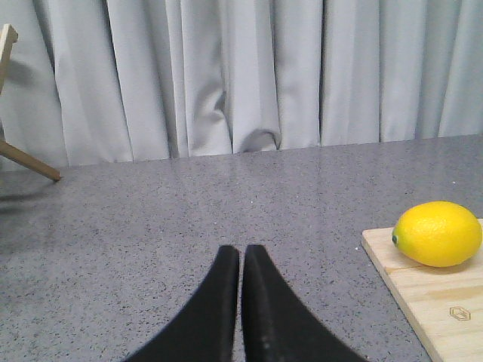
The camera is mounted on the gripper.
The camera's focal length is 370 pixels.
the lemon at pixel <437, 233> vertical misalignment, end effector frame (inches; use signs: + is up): -4.5
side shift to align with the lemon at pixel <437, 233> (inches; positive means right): +7.4
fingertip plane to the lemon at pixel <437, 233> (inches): 8.3
